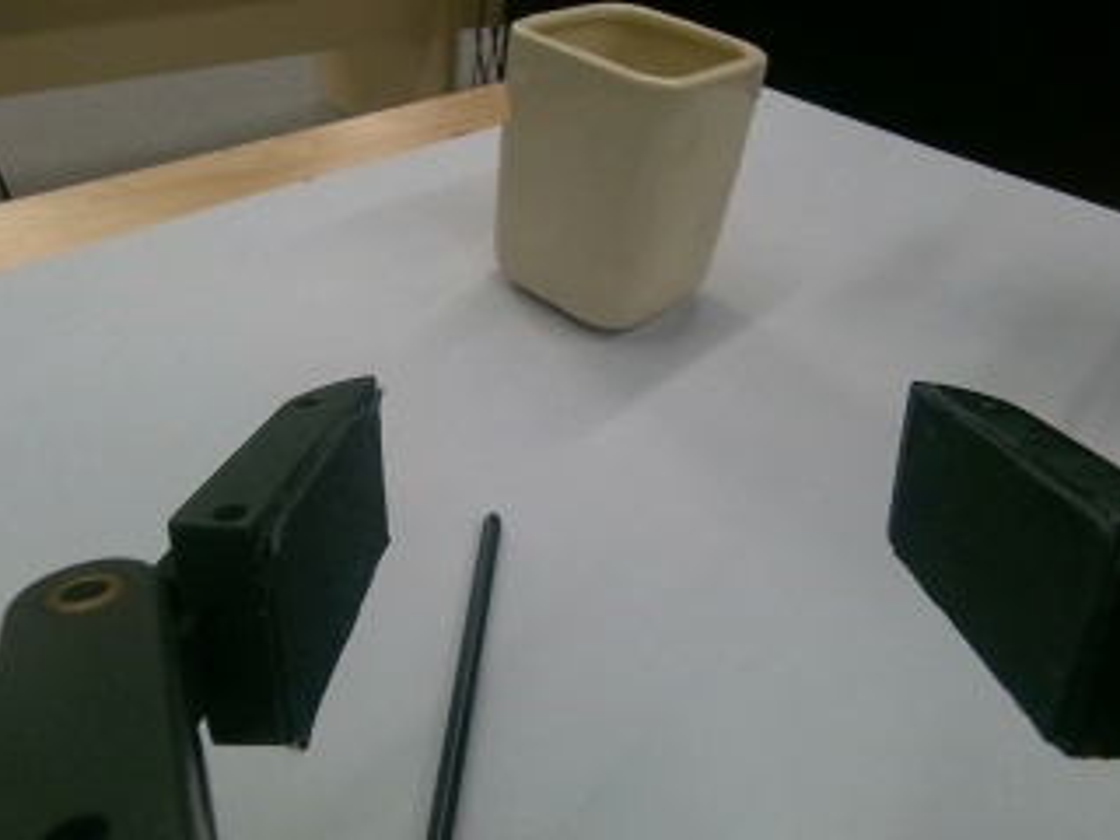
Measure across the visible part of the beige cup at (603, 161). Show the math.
Actual size ~ 9.9 cm
Edge pixels: (500, 133), (729, 197)
Apparent size = sqrt((729 - 500)**2 + (197 - 133)**2) = 238 px
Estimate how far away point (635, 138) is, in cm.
26.9
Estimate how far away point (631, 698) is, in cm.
20.6
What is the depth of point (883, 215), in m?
0.45
